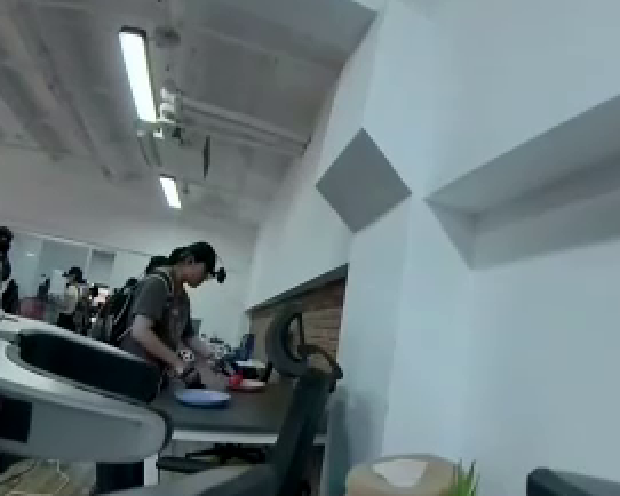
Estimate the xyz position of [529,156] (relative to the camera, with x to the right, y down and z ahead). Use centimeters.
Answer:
(37.7, -17.7, 53.0)

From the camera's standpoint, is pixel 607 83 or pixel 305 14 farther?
pixel 305 14

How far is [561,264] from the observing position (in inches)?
20.74

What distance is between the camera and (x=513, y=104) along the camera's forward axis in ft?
1.794

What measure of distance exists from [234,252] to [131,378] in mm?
5246

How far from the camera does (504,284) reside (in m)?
0.665

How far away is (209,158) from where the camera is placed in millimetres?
4119

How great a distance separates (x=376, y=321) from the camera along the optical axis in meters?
0.844

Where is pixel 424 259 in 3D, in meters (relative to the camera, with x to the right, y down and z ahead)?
(0.265, 0.023, 0.777)

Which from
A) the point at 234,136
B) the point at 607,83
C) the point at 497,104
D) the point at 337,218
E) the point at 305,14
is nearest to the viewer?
the point at 607,83

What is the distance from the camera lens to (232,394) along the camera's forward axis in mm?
1807

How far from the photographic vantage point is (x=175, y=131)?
138.24 inches

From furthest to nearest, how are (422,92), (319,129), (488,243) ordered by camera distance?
(319,129) → (422,92) → (488,243)

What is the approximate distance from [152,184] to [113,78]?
2.065 meters

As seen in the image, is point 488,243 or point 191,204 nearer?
point 488,243

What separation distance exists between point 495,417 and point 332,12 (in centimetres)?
128.6

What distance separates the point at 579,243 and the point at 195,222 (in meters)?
5.359

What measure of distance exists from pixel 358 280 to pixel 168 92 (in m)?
2.712

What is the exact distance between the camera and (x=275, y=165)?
4.215 meters

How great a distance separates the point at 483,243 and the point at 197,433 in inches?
46.81

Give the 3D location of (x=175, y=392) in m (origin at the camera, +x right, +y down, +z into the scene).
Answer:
(-0.687, 0.678, 1.617)

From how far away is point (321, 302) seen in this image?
209.6 cm

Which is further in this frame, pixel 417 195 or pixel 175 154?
pixel 175 154
